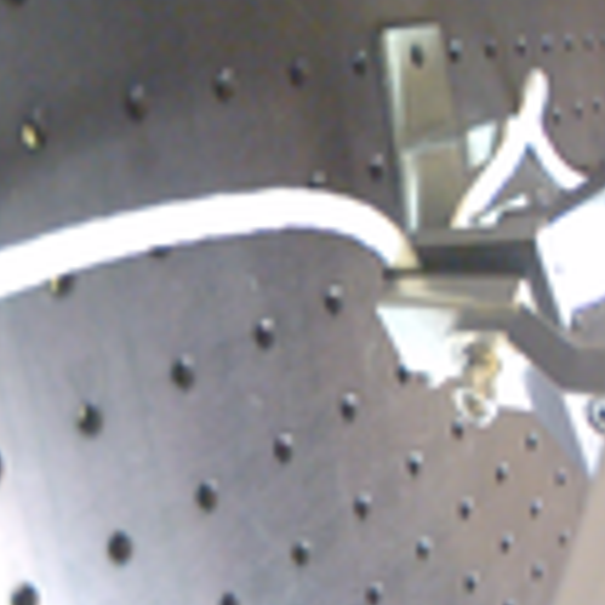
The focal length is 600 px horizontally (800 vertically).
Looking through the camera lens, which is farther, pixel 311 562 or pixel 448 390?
pixel 448 390

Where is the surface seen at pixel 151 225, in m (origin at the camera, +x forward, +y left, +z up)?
(0.109, 0.028, 0.011)

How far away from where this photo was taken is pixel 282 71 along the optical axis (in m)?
0.16

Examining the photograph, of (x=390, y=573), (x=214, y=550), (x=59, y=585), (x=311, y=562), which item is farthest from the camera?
(x=390, y=573)

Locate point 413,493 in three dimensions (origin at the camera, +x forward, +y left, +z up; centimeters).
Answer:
(19.4, -3.7, -4.8)

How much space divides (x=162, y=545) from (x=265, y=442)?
0.113ft

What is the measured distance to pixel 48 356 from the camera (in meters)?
0.12

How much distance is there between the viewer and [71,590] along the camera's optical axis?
0.12m

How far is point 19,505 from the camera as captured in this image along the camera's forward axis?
116 mm

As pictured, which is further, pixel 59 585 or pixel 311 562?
pixel 311 562

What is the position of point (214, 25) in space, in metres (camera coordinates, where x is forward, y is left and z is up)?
(0.144, 0.022, 0.053)

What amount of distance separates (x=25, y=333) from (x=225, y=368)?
51 mm

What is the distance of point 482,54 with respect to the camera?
0.22m

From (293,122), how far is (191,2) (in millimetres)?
38

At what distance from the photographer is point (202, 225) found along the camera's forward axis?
11.4 cm

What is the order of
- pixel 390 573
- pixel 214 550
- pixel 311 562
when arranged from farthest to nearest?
pixel 390 573 → pixel 311 562 → pixel 214 550

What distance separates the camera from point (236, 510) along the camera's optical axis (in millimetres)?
151

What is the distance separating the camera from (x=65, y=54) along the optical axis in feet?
0.40

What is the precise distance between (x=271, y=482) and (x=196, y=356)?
34 mm

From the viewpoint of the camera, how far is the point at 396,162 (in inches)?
7.31

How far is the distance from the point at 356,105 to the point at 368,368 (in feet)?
0.19

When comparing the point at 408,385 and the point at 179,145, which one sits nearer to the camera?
the point at 179,145

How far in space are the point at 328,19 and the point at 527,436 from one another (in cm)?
15.6
